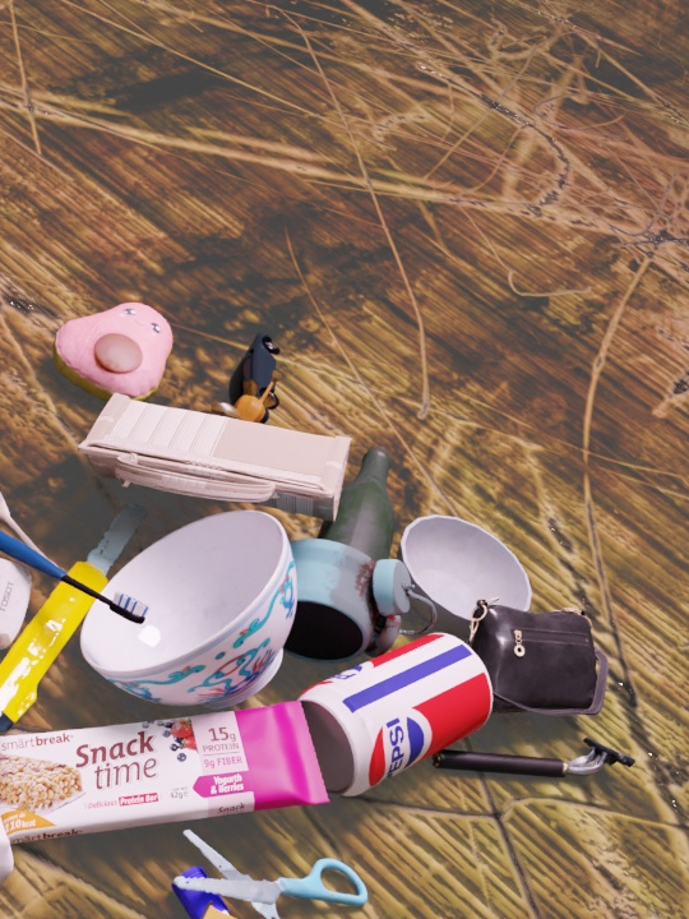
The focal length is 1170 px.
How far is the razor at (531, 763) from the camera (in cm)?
79.3
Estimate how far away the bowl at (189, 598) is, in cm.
72.9
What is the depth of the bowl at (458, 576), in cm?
88.2
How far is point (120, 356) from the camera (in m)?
0.917
